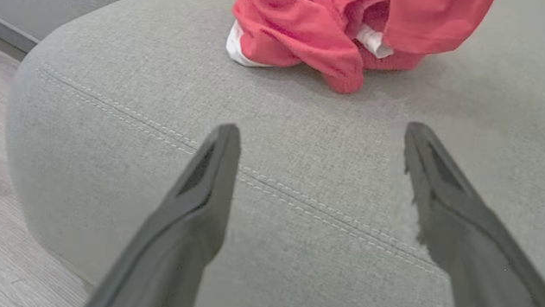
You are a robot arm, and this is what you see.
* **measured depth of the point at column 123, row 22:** 43.4 cm
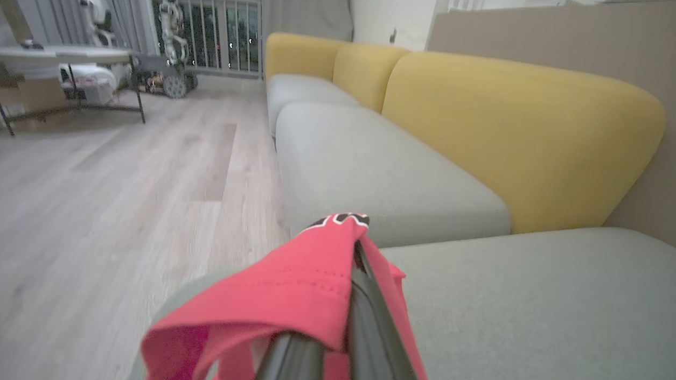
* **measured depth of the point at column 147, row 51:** 295.0 cm
